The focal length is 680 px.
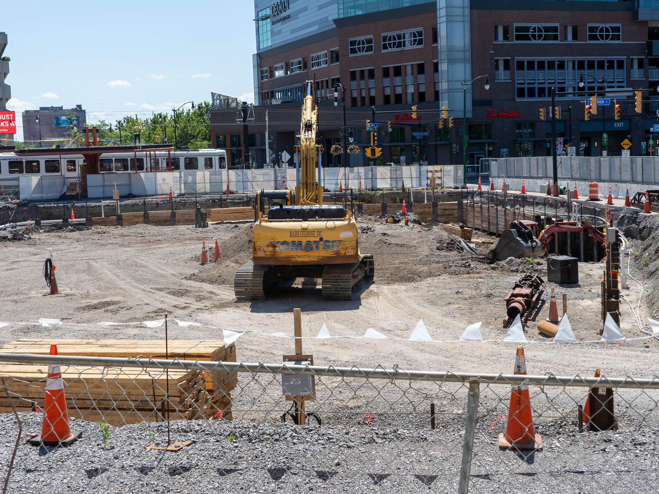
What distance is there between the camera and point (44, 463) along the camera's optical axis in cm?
631

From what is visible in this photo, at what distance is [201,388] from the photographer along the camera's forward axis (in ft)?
27.0

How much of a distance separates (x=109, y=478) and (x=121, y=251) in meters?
25.2

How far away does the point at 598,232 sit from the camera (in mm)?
24700

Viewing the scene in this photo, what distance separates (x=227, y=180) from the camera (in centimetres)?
5056

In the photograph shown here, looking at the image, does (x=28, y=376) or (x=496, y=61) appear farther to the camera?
(x=496, y=61)

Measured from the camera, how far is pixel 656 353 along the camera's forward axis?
11.5 m

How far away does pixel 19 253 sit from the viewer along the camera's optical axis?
29672mm

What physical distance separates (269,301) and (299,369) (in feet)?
46.6

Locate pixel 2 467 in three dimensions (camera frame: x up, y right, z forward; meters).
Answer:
(-2.02, -2.99, 6.31)

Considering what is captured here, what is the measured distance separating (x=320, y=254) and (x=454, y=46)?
194 ft

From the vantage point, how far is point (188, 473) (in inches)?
238

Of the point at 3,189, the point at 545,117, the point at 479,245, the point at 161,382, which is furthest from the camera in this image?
the point at 545,117

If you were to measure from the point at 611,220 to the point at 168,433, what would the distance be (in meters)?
21.9

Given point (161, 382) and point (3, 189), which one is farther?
point (3, 189)

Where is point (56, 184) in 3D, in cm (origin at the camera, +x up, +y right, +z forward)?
(428, -1859, 4699)

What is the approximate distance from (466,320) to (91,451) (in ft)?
35.3

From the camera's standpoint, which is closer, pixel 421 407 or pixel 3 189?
pixel 421 407

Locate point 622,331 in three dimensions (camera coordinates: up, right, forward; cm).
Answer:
(-178, 617, 1426)

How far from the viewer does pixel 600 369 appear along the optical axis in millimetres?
10694

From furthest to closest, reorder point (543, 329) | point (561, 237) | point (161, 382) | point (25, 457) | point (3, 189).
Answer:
1. point (3, 189)
2. point (561, 237)
3. point (543, 329)
4. point (161, 382)
5. point (25, 457)

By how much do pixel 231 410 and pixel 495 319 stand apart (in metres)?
9.10

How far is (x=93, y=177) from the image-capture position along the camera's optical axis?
47566 millimetres
